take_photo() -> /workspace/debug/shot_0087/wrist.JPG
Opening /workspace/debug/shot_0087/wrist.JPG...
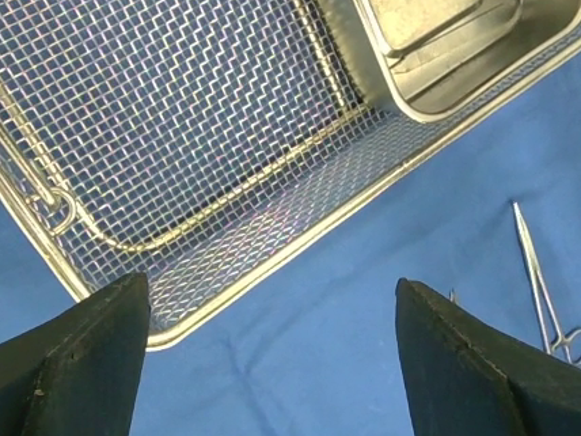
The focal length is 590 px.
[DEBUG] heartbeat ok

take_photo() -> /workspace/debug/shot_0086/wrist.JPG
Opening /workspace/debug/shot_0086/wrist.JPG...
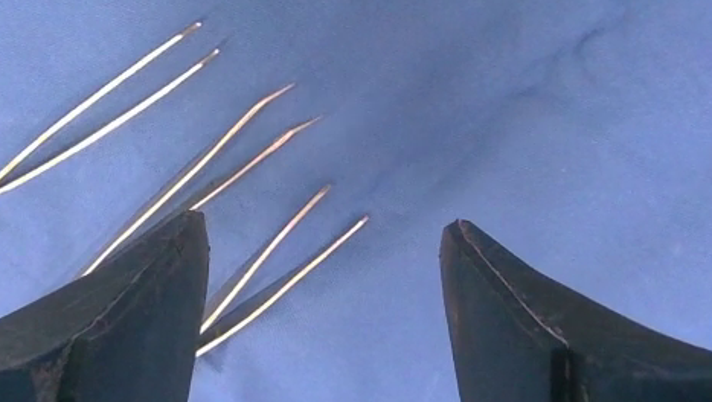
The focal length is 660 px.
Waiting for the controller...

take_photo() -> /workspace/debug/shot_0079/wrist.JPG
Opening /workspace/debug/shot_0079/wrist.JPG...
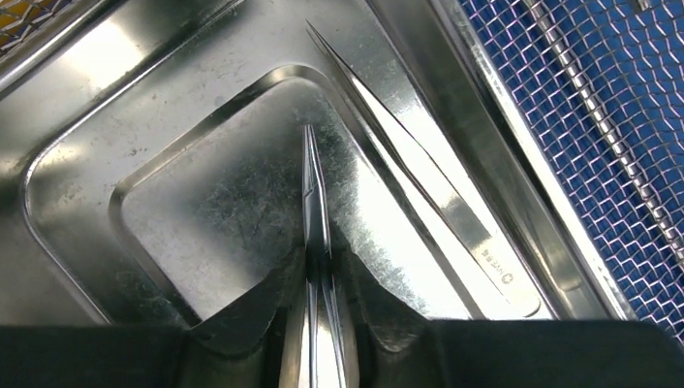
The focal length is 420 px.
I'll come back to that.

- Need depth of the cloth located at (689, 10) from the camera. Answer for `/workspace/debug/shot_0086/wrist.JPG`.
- 163 millimeters
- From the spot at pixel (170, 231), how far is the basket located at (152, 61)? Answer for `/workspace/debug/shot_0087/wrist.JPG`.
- 87 millimeters
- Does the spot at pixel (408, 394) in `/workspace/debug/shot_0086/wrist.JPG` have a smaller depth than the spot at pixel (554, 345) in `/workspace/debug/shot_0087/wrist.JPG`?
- Yes
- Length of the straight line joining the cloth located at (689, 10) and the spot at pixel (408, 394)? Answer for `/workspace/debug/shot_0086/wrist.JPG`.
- 139 millimeters
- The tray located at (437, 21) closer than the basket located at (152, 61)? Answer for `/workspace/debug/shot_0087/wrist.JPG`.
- No
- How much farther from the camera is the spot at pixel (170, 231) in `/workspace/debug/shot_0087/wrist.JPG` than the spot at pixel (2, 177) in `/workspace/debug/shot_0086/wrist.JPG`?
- 129 millimeters
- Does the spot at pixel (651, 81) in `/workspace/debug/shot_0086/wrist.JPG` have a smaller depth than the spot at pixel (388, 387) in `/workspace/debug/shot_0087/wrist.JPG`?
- Yes
